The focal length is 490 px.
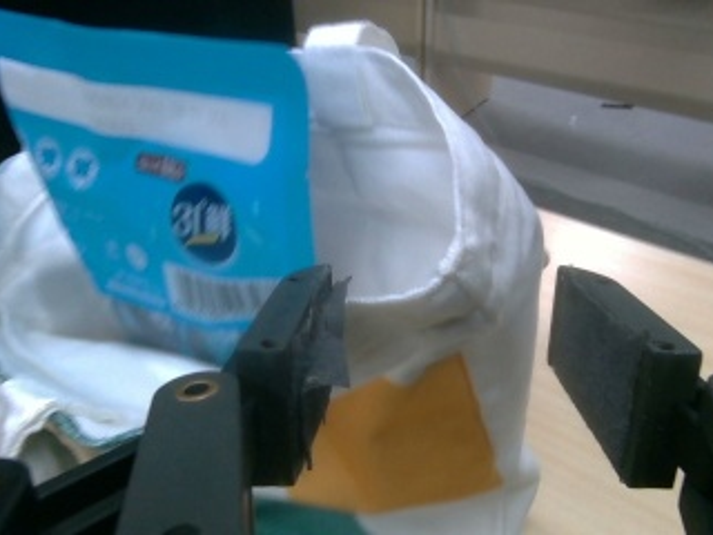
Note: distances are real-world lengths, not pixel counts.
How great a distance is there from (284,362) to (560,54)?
5.377 feet

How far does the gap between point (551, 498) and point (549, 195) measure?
4.592 feet

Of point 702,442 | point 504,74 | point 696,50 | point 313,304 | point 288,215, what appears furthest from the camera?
point 504,74

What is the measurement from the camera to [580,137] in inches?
70.57

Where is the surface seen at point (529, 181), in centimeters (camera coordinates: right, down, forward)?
(58.9, -29.2, 160.0)

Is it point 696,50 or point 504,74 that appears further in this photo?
point 504,74

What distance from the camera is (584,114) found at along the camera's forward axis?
193.0cm

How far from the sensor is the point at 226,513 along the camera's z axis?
1.90 inches

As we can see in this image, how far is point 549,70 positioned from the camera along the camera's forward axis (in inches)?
58.12

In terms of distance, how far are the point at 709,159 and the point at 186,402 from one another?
2.055 m

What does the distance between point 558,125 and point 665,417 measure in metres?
2.048

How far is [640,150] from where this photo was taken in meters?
1.700

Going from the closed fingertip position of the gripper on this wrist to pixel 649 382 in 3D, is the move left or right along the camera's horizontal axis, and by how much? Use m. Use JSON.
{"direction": "right", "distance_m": 0.023}

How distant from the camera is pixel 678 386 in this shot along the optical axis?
0.212 feet

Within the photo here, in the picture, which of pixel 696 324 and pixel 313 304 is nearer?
pixel 313 304

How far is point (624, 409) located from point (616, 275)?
41.1 cm

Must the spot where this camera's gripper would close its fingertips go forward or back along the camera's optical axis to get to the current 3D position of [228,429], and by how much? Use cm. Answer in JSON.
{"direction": "back", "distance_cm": 5.2}

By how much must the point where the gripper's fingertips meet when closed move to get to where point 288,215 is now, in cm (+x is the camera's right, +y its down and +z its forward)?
(-4.0, -2.4, 5.0)

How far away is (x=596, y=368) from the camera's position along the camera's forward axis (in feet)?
0.256

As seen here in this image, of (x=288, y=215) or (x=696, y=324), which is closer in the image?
(x=288, y=215)

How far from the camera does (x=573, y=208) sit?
147.4 centimetres

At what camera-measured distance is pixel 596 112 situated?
1.934m

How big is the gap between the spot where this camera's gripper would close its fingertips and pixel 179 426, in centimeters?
6.6

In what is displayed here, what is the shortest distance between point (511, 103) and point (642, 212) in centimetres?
84.0

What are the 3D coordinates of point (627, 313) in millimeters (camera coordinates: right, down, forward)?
(44, 7, 74)

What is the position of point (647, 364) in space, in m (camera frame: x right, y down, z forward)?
(0.041, 0.014, 0.065)

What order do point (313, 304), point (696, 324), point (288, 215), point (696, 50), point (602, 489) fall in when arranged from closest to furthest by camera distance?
point (313, 304)
point (288, 215)
point (602, 489)
point (696, 324)
point (696, 50)
